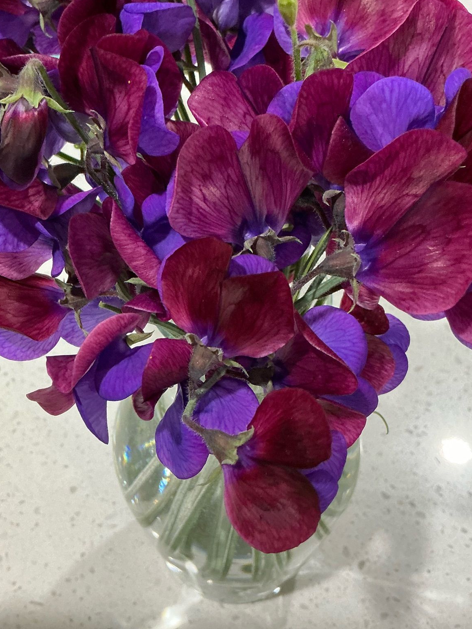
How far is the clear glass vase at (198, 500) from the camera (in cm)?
51.8
